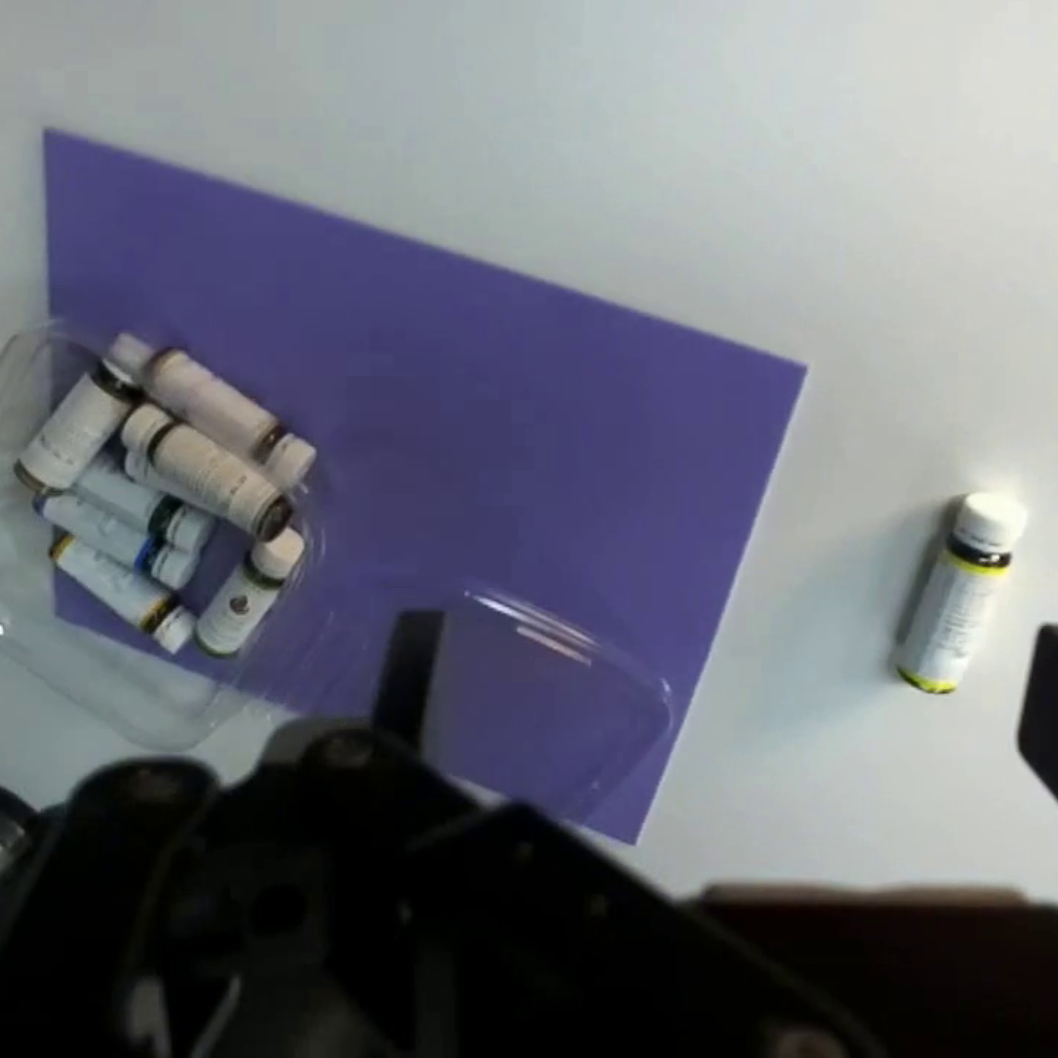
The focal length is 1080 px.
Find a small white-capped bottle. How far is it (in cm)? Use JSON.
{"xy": [951, 610], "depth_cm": 40.2}
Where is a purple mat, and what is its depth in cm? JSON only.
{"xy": [490, 381], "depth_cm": 44.2}
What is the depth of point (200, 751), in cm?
59.6
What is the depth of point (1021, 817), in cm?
46.4
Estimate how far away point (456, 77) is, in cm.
39.1
